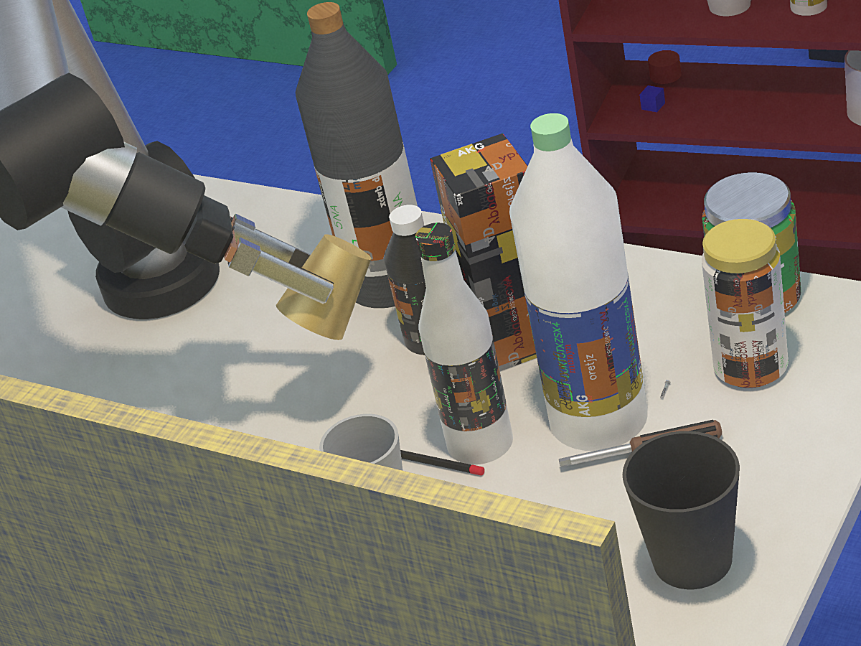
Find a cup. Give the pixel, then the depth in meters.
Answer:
(342,298), 1.589 meters

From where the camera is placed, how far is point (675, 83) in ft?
9.49

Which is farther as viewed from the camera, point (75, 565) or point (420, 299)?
point (420, 299)

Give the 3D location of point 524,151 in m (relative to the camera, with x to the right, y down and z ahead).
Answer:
(0.180, -0.328, 3.489)

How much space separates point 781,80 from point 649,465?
153.3 centimetres

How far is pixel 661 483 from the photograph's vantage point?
145.6 centimetres

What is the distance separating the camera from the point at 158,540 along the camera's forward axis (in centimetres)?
120.4

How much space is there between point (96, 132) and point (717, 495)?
59.2 centimetres

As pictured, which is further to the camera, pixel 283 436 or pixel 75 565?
pixel 283 436

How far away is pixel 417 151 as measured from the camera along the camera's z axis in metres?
3.56

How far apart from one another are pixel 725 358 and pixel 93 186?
0.56 m

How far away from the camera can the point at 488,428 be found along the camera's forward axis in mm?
1577

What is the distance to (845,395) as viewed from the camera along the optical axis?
1.58m

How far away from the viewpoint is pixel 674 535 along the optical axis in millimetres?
1391

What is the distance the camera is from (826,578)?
1454 millimetres

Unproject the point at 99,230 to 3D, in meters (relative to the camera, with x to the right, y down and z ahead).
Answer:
(-0.329, -0.092, 1.808)

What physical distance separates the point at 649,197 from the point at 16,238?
1.26m

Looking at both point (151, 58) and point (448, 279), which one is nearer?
point (448, 279)
